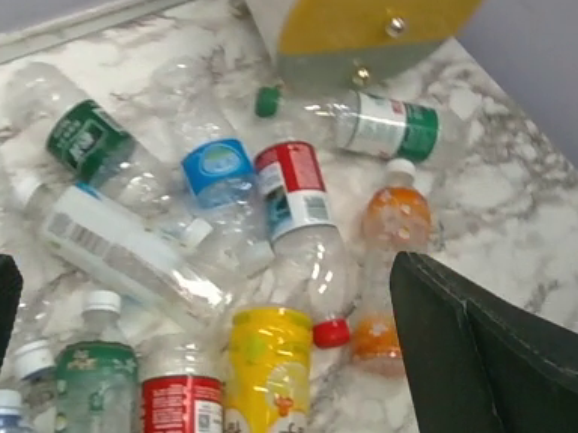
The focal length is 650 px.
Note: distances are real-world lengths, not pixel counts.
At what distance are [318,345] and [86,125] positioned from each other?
280mm

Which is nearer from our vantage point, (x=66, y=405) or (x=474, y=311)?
(x=474, y=311)

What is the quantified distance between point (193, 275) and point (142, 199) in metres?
0.125

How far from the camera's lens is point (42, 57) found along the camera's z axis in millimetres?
654

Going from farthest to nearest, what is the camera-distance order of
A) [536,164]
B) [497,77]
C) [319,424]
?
1. [497,77]
2. [536,164]
3. [319,424]

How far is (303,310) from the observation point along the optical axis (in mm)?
589

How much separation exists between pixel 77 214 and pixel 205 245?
0.398 ft

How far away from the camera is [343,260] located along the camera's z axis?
61.4 centimetres

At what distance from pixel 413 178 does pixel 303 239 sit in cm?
15.6

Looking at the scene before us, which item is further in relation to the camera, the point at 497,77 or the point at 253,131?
the point at 497,77

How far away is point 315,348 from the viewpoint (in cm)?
60.7

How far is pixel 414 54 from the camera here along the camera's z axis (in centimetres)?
72.1

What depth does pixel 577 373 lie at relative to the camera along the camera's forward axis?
8.4cm

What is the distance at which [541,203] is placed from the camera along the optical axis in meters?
0.789

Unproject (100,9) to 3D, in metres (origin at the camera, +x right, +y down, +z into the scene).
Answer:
(-0.212, -0.232, 0.704)

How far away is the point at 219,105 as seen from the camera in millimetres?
698

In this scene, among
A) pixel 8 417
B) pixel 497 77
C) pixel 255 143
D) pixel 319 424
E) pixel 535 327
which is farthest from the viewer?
pixel 497 77

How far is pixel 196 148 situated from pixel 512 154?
0.394 m

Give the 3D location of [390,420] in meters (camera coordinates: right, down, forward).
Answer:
(0.089, 0.181, 0.600)

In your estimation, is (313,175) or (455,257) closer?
(313,175)

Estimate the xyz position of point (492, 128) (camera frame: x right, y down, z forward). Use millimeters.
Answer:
(249, -109, 821)

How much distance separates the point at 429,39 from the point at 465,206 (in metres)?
0.189

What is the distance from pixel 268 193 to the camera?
0.615 m
